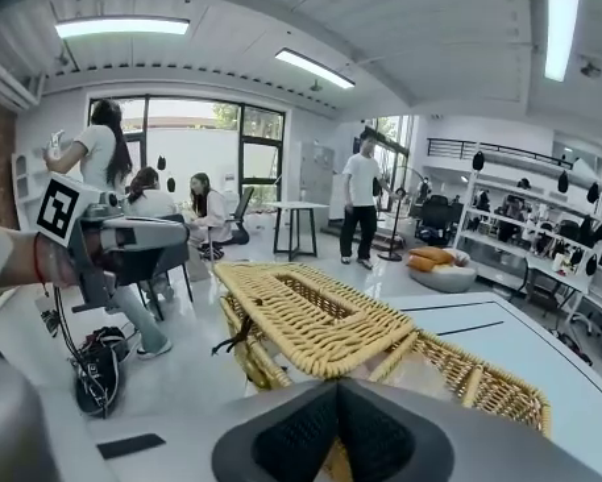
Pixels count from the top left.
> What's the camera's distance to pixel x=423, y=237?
Approximately 283.5 centimeters.
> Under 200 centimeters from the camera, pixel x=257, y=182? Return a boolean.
False
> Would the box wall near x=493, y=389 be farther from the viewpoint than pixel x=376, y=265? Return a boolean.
False
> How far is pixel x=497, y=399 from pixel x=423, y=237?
Approximately 328.9 centimeters.
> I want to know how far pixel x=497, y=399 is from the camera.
Approximately 8.2 centimeters.
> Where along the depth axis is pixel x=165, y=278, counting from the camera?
Approximately 179.3 centimeters.
